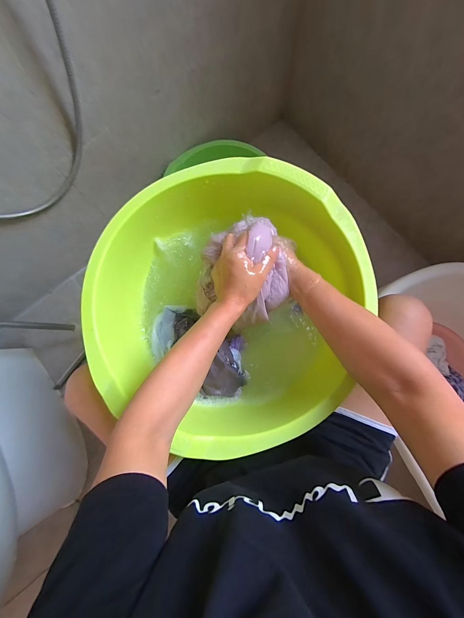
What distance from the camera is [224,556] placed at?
18.4 cm

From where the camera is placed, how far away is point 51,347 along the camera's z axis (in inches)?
36.03

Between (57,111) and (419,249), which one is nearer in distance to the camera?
(57,111)

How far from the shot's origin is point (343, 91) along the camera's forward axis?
0.714 metres

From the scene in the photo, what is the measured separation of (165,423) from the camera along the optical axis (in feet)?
0.908

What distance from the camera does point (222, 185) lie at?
16.74 inches

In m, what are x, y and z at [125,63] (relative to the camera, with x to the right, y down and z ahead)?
(-0.220, -0.509, 0.508)

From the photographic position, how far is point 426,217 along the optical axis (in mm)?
759

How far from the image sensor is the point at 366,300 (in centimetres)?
37.3

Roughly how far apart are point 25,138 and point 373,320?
2.382 ft

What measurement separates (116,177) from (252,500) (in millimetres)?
822

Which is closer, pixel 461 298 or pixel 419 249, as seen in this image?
pixel 461 298

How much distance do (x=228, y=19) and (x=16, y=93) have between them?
19.11 inches

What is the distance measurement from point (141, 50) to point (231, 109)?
1.164 ft

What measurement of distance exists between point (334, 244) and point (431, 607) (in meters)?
0.388

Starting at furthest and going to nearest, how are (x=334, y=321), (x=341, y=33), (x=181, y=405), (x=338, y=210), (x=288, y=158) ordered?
1. (x=288, y=158)
2. (x=341, y=33)
3. (x=338, y=210)
4. (x=334, y=321)
5. (x=181, y=405)

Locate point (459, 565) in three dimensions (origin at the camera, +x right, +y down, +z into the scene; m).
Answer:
(0.135, 0.153, 0.146)

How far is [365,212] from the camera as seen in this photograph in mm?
874

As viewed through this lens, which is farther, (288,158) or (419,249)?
(288,158)

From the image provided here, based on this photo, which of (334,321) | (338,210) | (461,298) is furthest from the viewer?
(461,298)

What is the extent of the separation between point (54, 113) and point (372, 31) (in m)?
0.735

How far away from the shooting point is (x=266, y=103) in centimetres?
88.0

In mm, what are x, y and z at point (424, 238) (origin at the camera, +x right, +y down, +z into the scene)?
(641, -234, 815)
